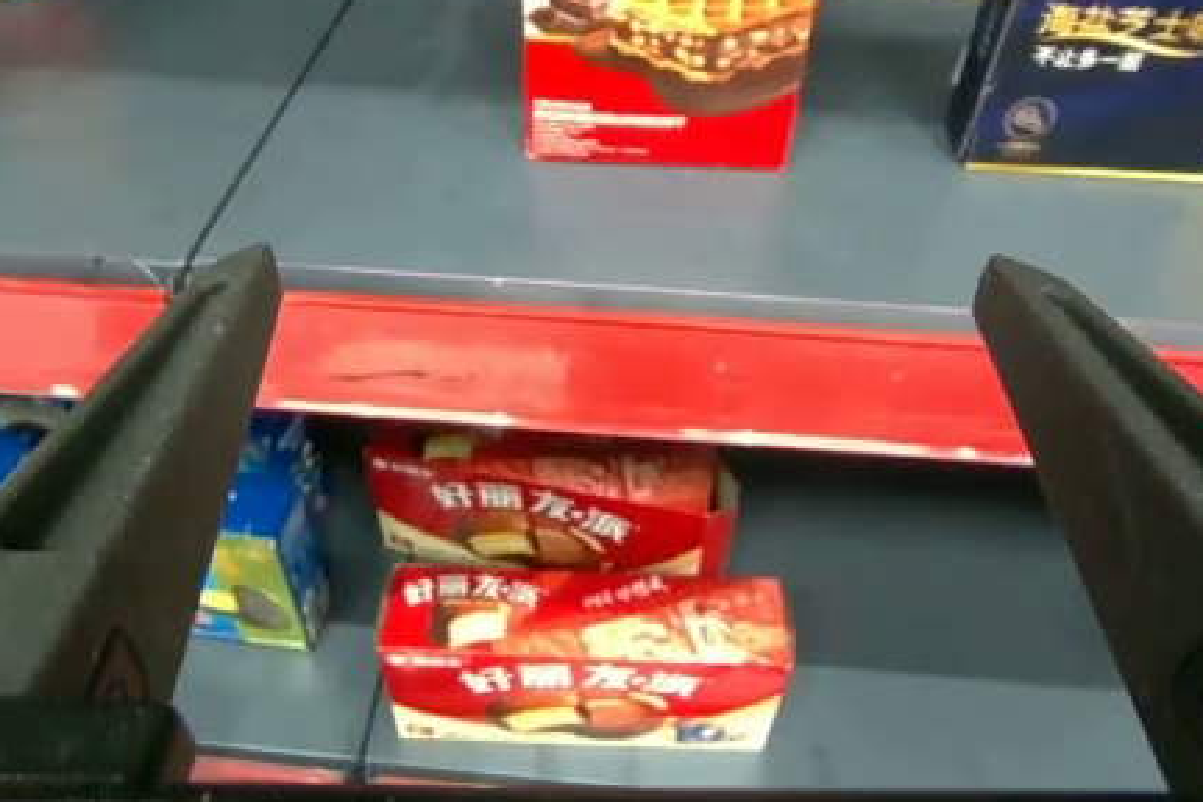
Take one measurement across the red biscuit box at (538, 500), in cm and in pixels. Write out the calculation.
Physical size ≈ 25.8 cm
Opposite edges: (375, 493), (734, 509)
Apparent size = sqrt((734 - 375)^2 + (509 - 493)^2) = 359 px
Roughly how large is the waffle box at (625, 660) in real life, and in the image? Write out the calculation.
Physical size ≈ 24.2 cm
Opposite edges: (379, 652), (791, 666)
Apparent size = sqrt((791 - 379)^2 + (666 - 652)^2) = 412 px
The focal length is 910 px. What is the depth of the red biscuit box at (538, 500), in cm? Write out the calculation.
Distance from the camera = focal length * physical size / apparent size = 910 * 25.8 / 359 = 65.4 cm
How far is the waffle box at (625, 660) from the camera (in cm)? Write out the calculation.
Distance from the camera = focal length * physical size / apparent size = 910 * 24.2 / 412 = 53.5 cm
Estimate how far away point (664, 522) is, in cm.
60.5
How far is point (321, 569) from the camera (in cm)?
64.7
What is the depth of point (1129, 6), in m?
0.310
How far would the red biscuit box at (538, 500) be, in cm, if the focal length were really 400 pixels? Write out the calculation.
Distance from the camera = focal length * physical size / apparent size = 400 * 25.8 / 359 = 28.7 cm
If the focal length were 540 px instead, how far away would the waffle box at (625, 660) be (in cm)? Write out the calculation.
Distance from the camera = focal length * physical size / apparent size = 540 * 24.2 / 412 = 31.7 cm
